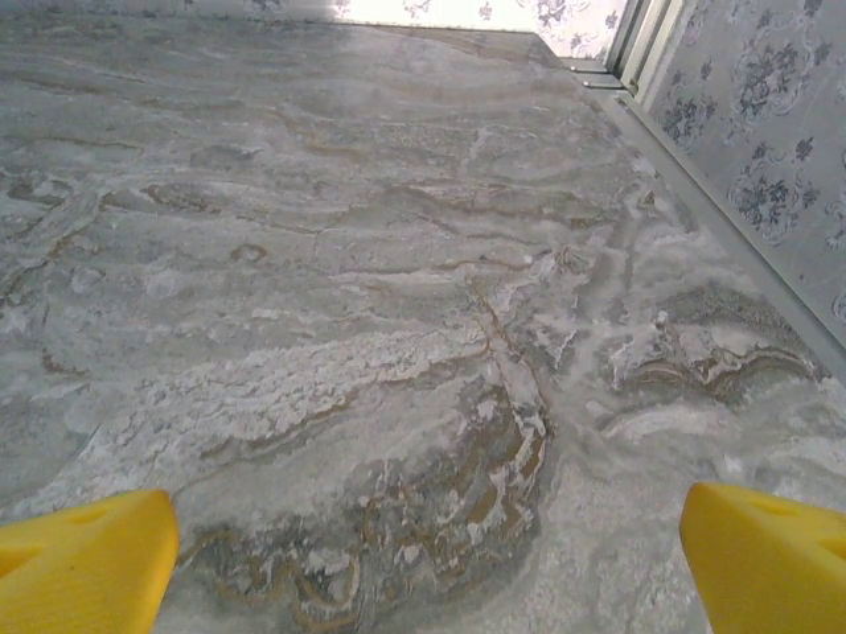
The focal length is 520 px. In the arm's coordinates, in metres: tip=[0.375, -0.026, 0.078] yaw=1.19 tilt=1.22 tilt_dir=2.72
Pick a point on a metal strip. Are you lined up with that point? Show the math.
Metal strip: pixel (740, 264)
Where the gripper would land if lowered vertically: (407, 610)
Offset right in the picture ≈ 0.164 m
Offset up in the picture ≈ 0.155 m
Picture right, in the arm's axes = (cos(yaw), sin(yaw)) = (cos(1.19), sin(1.19)) = (0.372, 0.928)
Picture up, in the arm's axes = (-sin(yaw), cos(yaw)) = (-0.928, 0.372)
Move = offset right × picture right + offset up × picture up = 0.164 × (0.372, 0.928) + 0.155 × (-0.928, 0.372) = (-0.083, 0.210) m
Target = tip + move = (0.375, -0.026) + (-0.083, 0.210) = (0.292, 0.184) m
Distance to move = √((-0.083)² + 0.210²) = 0.226 m
Lined up (within 0.02 m)? 0.226 ≥ 0.02, so no
